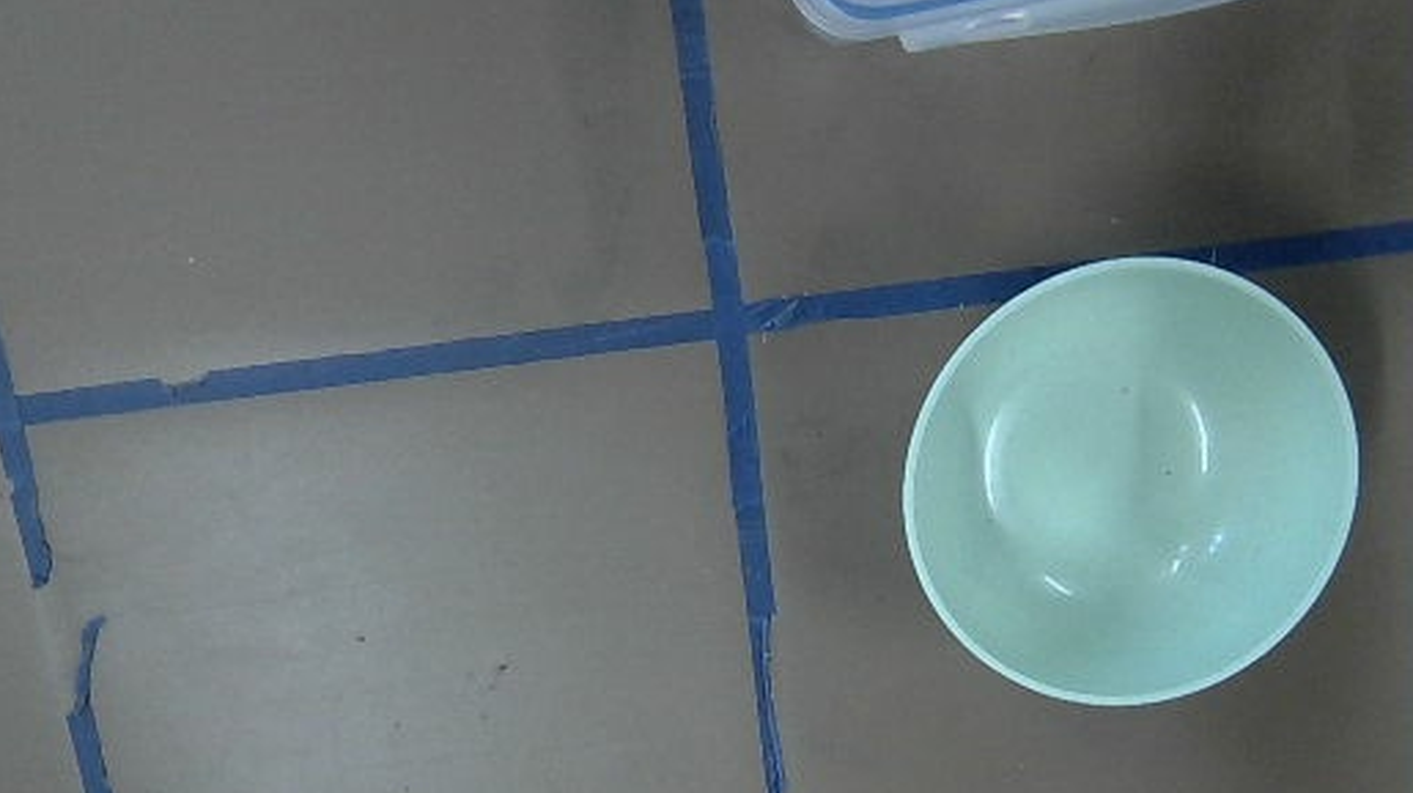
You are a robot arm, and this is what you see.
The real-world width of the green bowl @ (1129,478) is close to 13 cm.
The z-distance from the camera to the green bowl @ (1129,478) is 43 cm.
